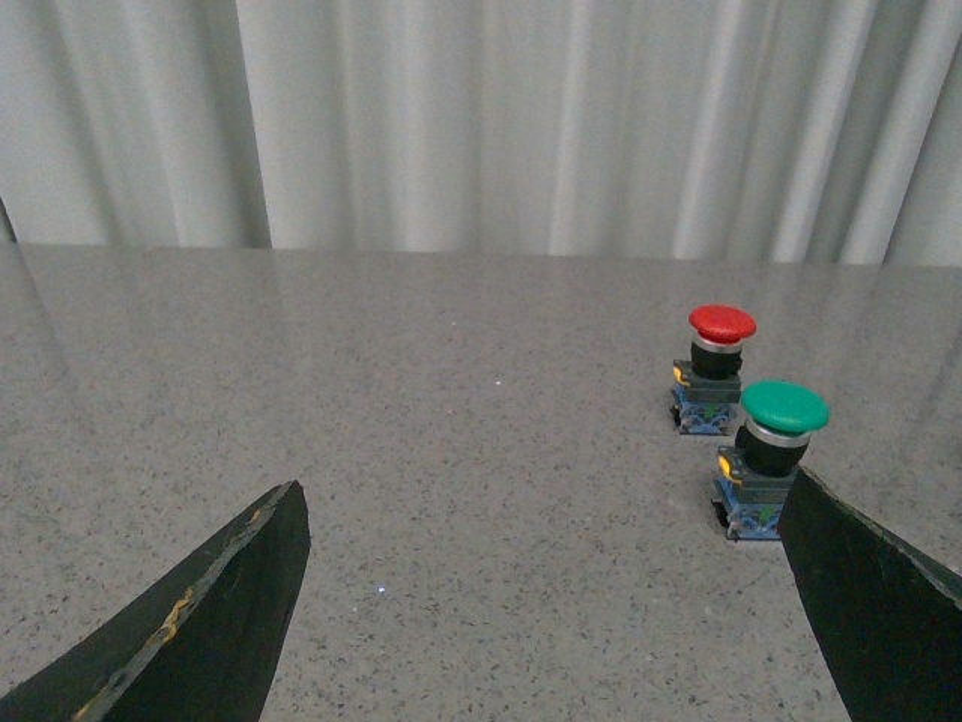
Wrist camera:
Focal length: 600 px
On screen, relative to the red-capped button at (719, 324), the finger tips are lower.
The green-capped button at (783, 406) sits 0.271 m from the camera.
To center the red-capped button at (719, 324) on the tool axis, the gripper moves 0.130 m to the right and 0.085 m down.
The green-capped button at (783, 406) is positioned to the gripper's right.
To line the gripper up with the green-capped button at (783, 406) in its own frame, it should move 0.128 m to the right and 0.083 m down.
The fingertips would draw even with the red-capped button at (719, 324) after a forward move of 0.238 m.
